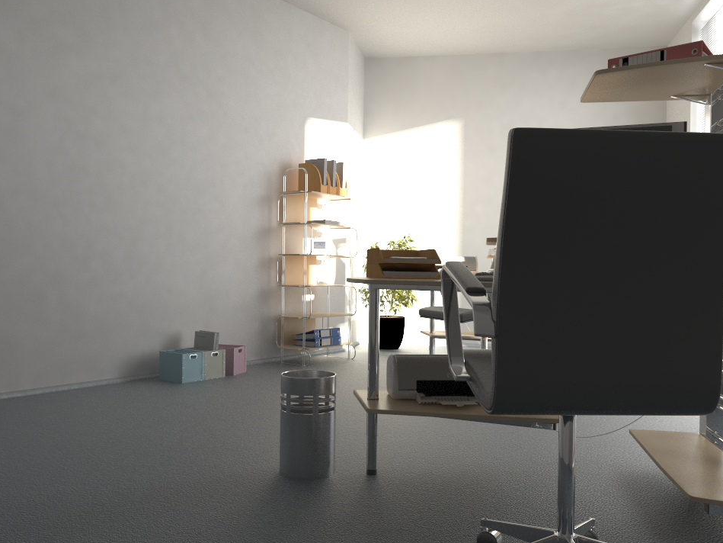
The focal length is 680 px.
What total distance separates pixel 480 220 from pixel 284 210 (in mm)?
2312

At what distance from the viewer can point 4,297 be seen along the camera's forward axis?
386 cm

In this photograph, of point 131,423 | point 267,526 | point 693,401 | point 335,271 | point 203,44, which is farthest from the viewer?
point 335,271

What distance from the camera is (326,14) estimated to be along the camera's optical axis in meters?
5.90

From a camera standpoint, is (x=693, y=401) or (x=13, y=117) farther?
(x=13, y=117)

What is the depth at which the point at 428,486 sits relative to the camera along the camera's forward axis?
2394 mm

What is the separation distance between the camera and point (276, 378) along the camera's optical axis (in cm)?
469

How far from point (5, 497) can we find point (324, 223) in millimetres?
3610

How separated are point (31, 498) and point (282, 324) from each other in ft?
11.5

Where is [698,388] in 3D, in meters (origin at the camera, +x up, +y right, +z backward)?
(-0.25, 0.71, -1.43)

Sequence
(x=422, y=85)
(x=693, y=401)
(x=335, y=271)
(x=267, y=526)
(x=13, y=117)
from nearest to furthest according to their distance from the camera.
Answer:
(x=693, y=401) → (x=267, y=526) → (x=13, y=117) → (x=335, y=271) → (x=422, y=85)

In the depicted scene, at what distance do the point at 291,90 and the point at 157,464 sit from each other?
3866 mm

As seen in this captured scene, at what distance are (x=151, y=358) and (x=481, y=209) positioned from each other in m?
3.69

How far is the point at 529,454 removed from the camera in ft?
9.27

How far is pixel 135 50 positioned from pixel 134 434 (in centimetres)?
269

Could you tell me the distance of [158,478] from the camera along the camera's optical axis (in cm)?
243

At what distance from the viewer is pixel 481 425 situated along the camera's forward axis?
3.36m

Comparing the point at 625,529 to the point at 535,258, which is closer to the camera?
the point at 535,258

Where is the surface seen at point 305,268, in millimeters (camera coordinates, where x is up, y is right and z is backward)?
(21, -440, -5349)

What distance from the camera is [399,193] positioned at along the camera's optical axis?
7051mm

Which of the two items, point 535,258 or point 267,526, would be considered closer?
point 535,258

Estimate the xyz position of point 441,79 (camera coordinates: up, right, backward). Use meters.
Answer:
(1.98, 0.83, -6.97)

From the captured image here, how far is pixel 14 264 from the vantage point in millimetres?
3906
